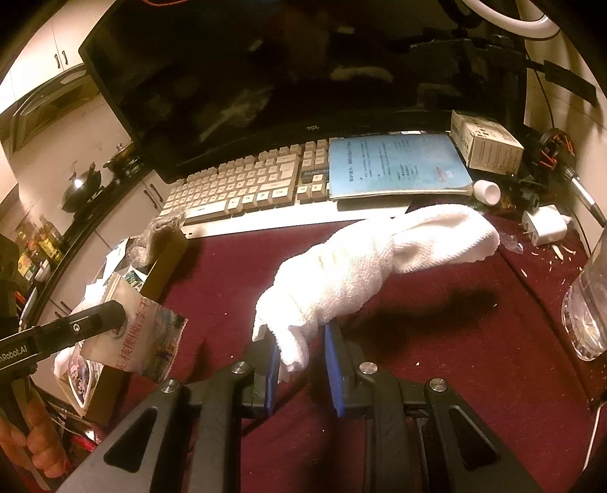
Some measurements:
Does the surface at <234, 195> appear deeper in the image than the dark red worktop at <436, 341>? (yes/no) Yes.
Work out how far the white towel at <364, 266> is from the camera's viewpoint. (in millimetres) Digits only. 112
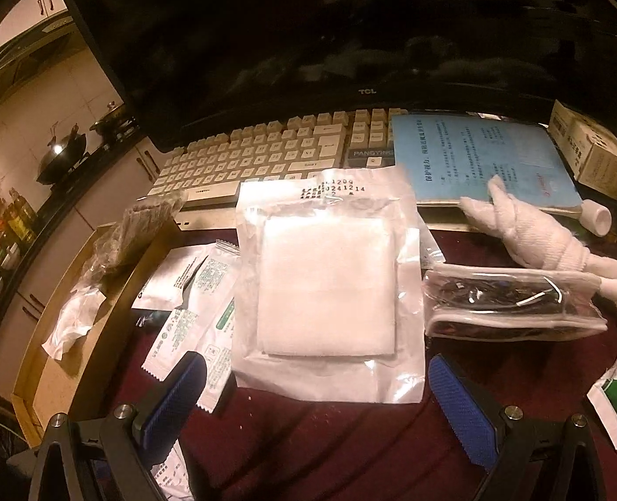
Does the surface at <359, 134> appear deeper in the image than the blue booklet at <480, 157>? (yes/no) Yes.
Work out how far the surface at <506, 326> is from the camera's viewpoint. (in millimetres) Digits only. 81
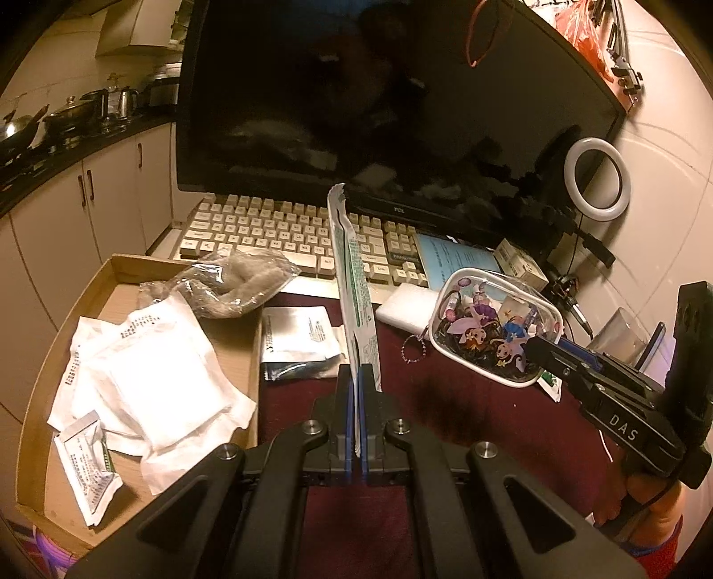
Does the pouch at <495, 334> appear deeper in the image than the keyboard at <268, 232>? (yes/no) No.
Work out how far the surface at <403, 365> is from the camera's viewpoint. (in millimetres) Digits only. 290
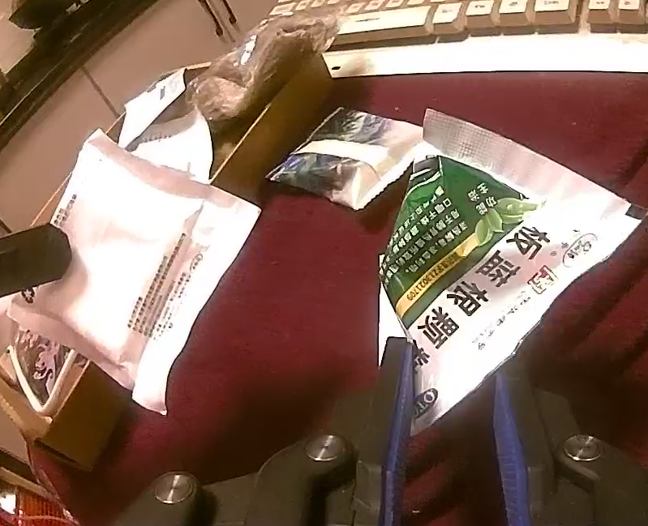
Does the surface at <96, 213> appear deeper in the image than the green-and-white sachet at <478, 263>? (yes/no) Yes.
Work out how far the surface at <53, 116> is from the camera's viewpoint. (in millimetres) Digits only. 931
